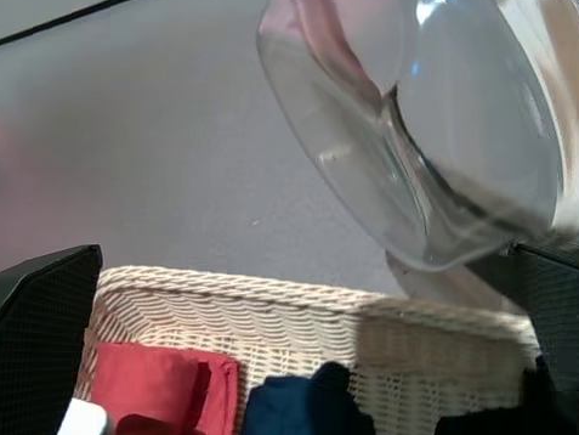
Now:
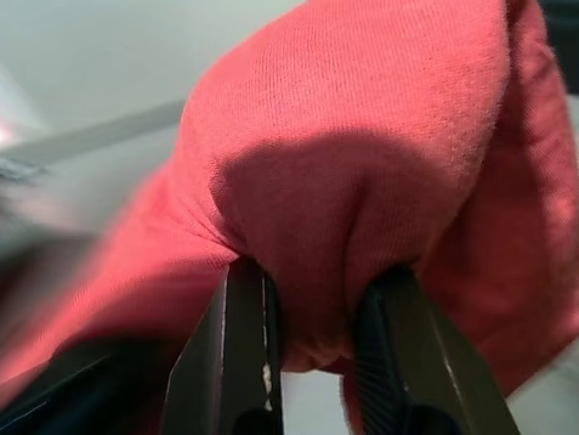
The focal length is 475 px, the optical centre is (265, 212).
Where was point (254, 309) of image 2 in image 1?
on the gripper
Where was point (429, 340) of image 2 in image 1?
on the gripper
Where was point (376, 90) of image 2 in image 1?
out of view
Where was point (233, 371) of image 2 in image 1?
on the gripper
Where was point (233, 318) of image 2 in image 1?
on the gripper
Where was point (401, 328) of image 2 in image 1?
on the gripper
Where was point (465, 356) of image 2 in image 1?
on the gripper
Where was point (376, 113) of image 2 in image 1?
out of view
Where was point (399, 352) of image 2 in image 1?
on the gripper
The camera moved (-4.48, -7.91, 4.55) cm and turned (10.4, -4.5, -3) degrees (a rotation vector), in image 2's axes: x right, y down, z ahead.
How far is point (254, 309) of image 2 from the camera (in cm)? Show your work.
In image 1: it moves with the camera, so can't triangulate
Depth ≈ 8.3 cm
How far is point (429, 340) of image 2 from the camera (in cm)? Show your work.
In image 1: it moves with the camera, so can't triangulate
Depth ≈ 7.7 cm
